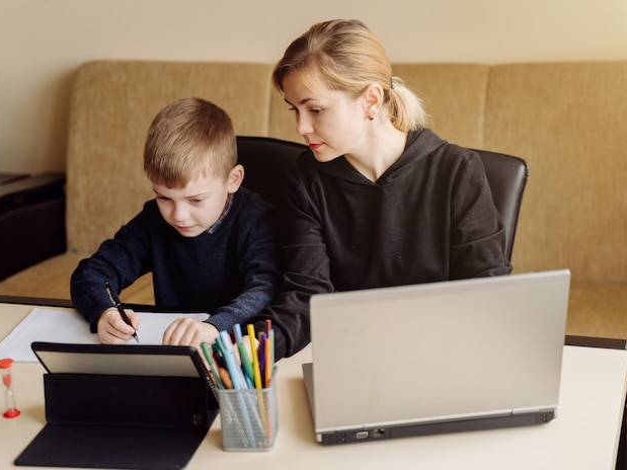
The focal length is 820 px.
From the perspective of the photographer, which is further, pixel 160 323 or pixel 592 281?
pixel 592 281

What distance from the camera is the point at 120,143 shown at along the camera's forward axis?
8.53 feet

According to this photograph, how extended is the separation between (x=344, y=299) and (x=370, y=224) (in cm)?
59

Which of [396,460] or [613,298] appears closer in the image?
[396,460]

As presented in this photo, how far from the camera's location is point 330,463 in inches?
38.4

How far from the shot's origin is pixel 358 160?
59.2 inches

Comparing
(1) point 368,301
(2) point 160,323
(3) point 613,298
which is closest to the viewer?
(1) point 368,301

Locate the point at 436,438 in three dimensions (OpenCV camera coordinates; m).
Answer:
(0.15, 0.25, 1.02)

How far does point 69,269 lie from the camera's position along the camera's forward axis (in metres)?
2.48

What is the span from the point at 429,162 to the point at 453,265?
19 cm

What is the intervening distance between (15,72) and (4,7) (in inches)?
8.7

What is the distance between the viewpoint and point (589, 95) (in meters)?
2.24

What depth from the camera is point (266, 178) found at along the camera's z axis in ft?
5.72

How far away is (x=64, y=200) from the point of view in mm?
2720

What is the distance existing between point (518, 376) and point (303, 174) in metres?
0.67

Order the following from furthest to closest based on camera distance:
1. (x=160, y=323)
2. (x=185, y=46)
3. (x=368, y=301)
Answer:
(x=185, y=46) → (x=160, y=323) → (x=368, y=301)

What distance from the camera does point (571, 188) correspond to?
7.40 feet

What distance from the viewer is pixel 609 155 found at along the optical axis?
87.6 inches

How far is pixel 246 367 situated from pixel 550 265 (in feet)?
4.98

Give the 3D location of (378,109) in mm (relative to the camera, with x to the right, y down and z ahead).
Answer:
(117, -226, 1479)

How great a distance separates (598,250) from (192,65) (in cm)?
134

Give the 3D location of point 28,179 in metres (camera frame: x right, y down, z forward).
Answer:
(-0.95, -0.19, 2.75)

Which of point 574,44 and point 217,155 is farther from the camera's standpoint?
point 574,44
